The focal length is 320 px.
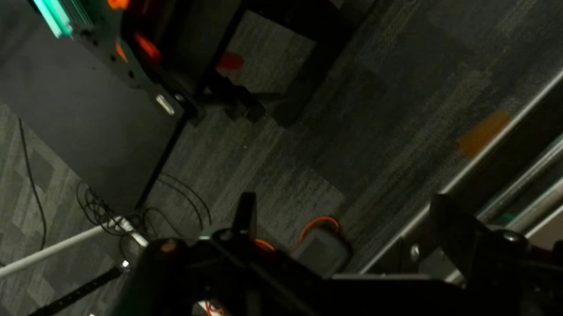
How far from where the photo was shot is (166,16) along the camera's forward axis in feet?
0.904

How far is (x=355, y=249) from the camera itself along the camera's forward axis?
1068 millimetres

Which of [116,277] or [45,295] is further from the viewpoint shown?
[45,295]

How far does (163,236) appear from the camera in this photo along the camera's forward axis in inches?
54.25

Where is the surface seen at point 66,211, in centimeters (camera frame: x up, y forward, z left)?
(-25.4, 159.7, 107.0)

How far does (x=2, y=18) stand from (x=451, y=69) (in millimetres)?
902

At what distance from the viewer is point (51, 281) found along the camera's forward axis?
1.759m

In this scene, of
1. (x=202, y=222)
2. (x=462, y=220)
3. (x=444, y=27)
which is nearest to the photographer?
(x=462, y=220)

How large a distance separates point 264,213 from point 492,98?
0.780 m

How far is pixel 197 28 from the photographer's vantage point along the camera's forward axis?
279 mm

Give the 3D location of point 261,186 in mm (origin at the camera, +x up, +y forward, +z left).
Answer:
(-94, 1150, 79)

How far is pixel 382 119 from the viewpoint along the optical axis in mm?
941

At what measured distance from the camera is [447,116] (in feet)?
2.874

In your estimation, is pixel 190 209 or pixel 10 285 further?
pixel 10 285

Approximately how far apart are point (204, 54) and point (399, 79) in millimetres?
743

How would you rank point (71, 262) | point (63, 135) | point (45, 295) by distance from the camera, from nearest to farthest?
point (63, 135), point (71, 262), point (45, 295)

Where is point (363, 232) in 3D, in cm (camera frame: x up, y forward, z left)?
(-23.5, 104.3, -26.1)

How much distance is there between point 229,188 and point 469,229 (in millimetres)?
1111

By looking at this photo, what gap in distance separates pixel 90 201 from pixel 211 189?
0.674 meters

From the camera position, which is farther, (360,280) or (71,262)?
(71,262)

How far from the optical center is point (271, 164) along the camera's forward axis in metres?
1.114

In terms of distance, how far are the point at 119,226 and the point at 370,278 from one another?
4.936ft

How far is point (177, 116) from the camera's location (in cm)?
25.4
